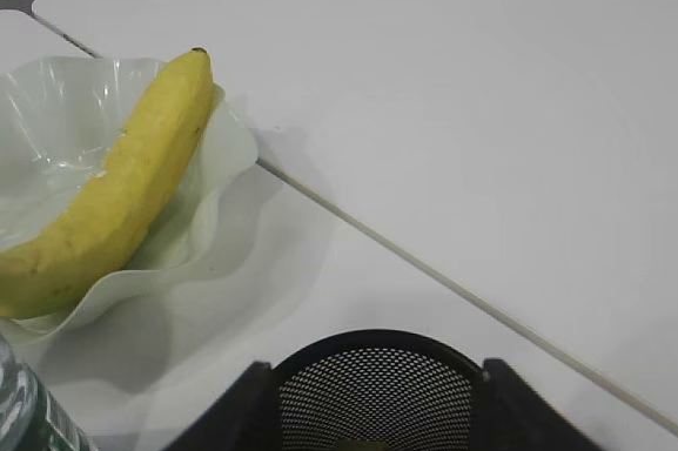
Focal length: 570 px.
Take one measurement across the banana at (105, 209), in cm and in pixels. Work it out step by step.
Actual span ≈ 17.3 cm
Endpoints: (11, 316), (213, 88)
Span in the image = √((213 − 11)² + (316 − 88)²) = 305 px
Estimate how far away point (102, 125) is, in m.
0.386
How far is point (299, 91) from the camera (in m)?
0.458
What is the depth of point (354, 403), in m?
0.209
